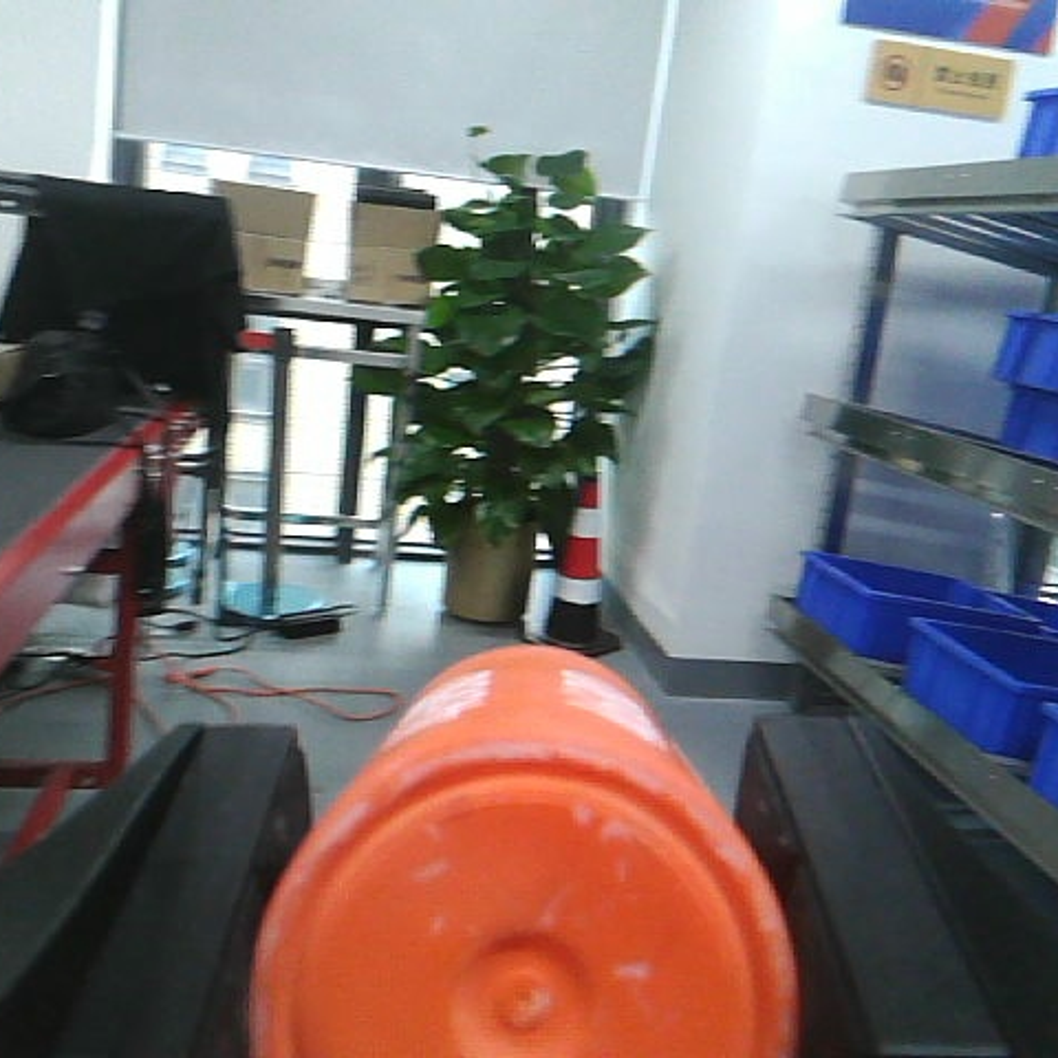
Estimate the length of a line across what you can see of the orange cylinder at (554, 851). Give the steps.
Actual size ≈ 3.7 cm
Endpoints: (298, 851), (750, 851)
Size in the image = 750 - 298 = 452 px
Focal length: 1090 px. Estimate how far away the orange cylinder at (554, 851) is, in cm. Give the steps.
Depth = focal length * actual size / size in the image = 1090 * 3.7 / 452 = 8.9 cm
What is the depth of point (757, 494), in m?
3.071
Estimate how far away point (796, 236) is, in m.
3.006
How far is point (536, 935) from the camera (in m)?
0.087
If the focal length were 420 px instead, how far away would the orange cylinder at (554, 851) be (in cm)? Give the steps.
Depth = focal length * actual size / size in the image = 420 * 3.7 / 452 = 3.4 cm
